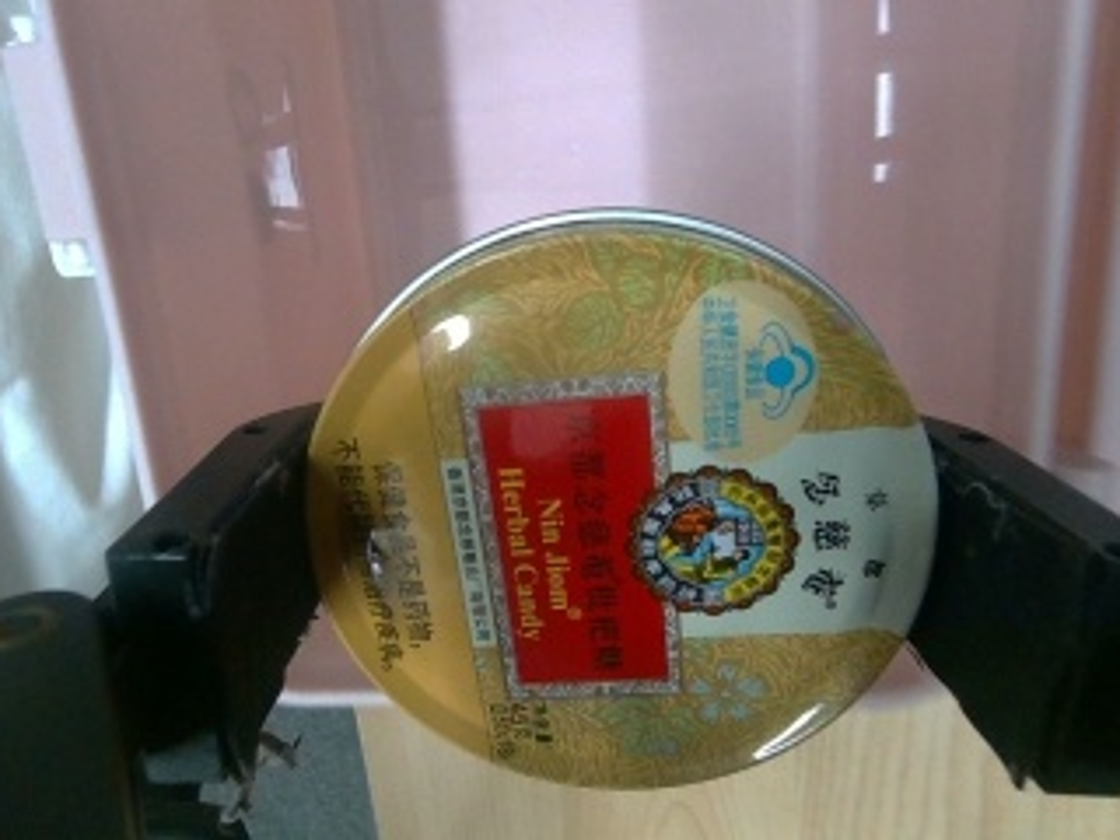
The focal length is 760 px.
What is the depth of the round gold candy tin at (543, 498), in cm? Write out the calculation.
True size ≈ 6.7 cm
Endpoints: (309, 498), (932, 498)
Size in the image = 932 − 309 = 623 px
Depth = focal length × true size / size in the image = 760 × 6.7 / 623 = 8.2 cm
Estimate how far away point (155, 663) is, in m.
0.07
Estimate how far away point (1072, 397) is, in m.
0.24
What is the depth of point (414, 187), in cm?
24.5
